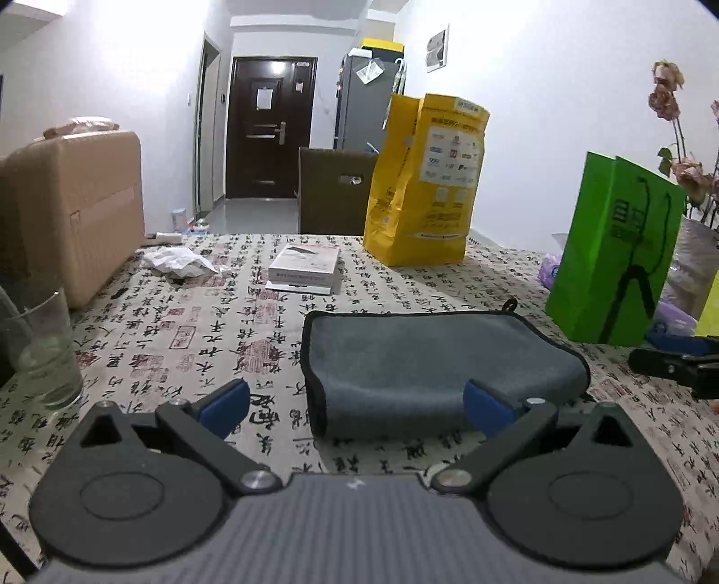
| depth order point [523, 436] vs point [416, 410] - farther | point [416, 410] |
| depth order point [527, 256] vs point [340, 15] - farther | point [340, 15] |
| depth order point [419, 58] vs point [256, 165] - farther | point [256, 165] |
| point [403, 275] / point [527, 256] distance | 16.3 inches |
